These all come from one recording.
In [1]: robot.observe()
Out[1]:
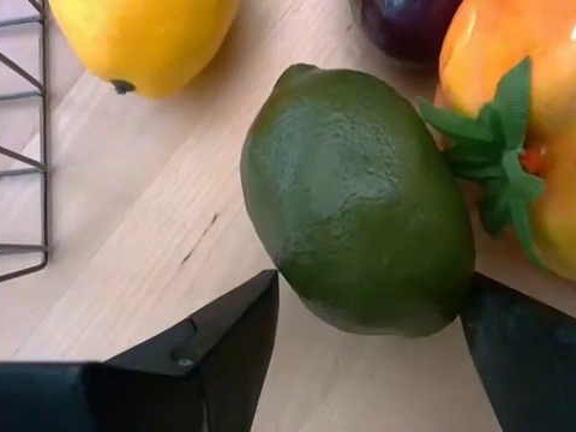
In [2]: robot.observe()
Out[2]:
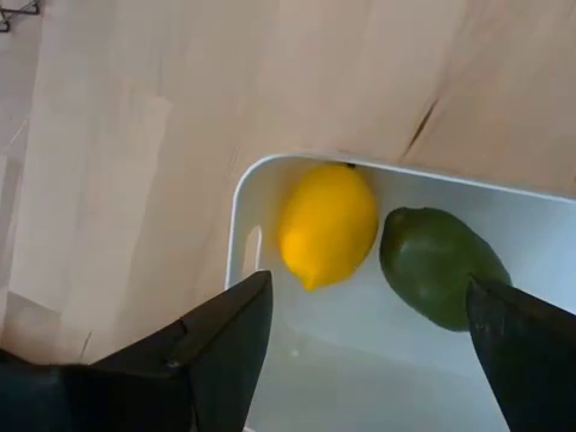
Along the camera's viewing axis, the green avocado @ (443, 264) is 6.8 inches out.
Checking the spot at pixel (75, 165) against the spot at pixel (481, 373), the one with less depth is the spot at pixel (481, 373).
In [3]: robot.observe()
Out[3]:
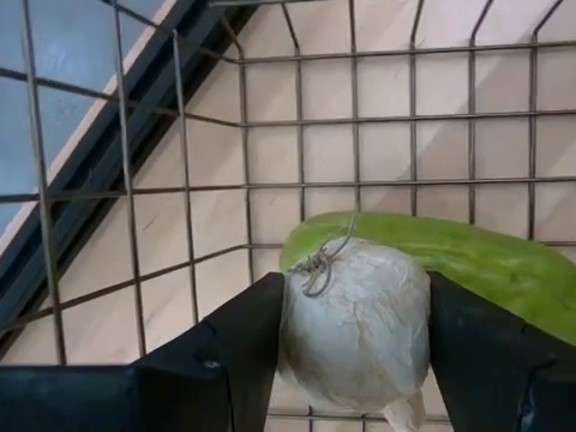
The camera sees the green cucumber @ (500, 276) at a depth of 4.8 inches.
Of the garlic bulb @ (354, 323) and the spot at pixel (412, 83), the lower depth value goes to the garlic bulb @ (354, 323).
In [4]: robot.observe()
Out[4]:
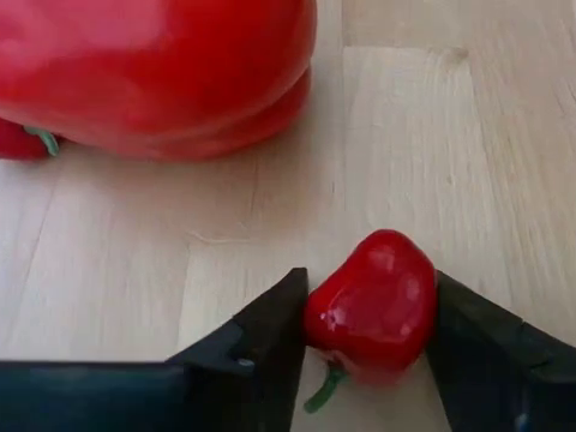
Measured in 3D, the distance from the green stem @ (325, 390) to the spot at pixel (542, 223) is 3.2 inches.
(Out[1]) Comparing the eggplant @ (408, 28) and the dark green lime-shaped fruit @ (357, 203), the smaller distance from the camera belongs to the dark green lime-shaped fruit.
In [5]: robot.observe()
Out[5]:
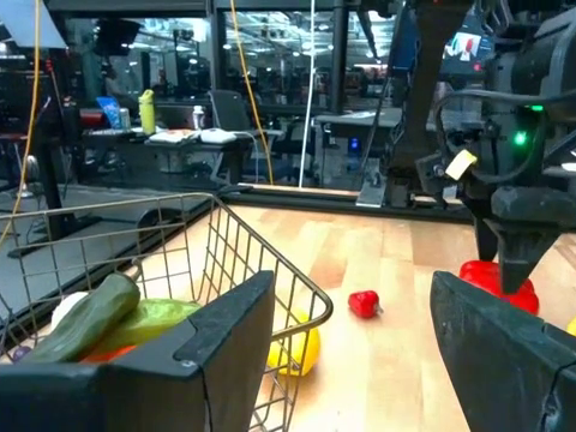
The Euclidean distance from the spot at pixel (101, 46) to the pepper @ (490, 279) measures 153.8 inches.
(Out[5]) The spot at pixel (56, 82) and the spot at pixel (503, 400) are 95.4 inches apart.
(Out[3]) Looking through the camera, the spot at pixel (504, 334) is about 2.6 inches away.
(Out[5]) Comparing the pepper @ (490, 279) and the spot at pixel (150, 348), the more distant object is the pepper @ (490, 279).
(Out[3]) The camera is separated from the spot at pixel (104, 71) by 7.4 inches.
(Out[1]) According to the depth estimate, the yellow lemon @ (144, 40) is 4.0 inches from the camera.
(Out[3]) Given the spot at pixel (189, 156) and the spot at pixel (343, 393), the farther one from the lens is the spot at pixel (189, 156).
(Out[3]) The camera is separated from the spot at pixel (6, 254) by 7.6 inches.
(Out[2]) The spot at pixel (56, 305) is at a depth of 12.2 inches.
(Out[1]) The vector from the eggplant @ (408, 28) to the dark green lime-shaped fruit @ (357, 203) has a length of 2.2 inches.
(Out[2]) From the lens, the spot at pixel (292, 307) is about 10.0 inches away.
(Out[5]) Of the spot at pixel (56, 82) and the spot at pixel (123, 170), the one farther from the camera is the spot at pixel (123, 170).
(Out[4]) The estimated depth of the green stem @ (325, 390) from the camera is 3.8 inches.
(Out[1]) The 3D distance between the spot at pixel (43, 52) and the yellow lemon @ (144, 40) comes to 2.8 inches.
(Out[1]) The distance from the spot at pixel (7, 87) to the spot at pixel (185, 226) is 3.4 inches.
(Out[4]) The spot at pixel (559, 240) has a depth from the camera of 4.2 inches.
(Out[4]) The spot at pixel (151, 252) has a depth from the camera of 4.5 inches.
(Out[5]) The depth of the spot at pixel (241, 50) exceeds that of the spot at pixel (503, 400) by 128.6 inches.
